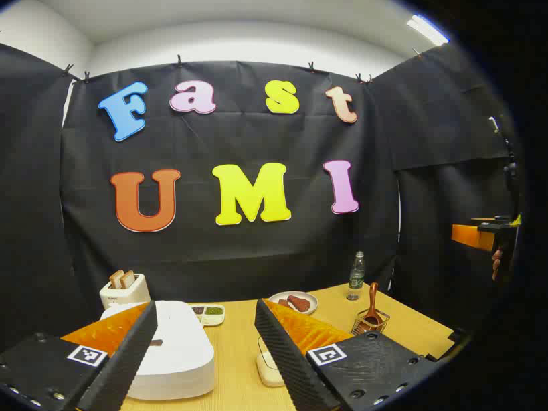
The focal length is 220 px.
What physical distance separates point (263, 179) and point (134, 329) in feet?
2.857

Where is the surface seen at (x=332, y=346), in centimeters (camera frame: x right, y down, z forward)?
(3.3, 7.0, 7.5)

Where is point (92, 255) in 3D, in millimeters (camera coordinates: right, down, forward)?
(-761, 252, 649)

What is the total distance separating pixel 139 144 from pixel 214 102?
16.64 inches

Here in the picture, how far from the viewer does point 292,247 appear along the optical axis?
3.058 feet

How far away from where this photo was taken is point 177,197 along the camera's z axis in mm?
813

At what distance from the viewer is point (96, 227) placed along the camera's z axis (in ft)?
2.162

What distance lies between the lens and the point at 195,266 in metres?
0.808

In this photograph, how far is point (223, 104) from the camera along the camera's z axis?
0.894 m

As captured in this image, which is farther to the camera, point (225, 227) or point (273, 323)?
point (225, 227)

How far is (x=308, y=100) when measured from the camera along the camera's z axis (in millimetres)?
985

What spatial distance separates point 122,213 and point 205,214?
1.200 ft

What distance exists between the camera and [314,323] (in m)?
0.109

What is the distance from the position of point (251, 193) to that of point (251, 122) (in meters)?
0.383

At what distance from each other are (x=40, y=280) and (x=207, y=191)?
0.838 meters

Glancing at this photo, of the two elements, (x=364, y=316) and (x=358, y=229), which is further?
(x=358, y=229)

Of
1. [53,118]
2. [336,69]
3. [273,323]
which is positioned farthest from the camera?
[336,69]

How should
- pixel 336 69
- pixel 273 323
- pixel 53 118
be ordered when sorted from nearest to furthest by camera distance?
1. pixel 273 323
2. pixel 53 118
3. pixel 336 69

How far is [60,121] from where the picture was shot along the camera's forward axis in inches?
20.80

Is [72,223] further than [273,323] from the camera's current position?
Yes

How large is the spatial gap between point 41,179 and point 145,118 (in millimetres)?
574

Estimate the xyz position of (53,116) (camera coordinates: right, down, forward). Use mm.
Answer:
(-920, -488, 470)

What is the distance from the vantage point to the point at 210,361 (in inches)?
9.65
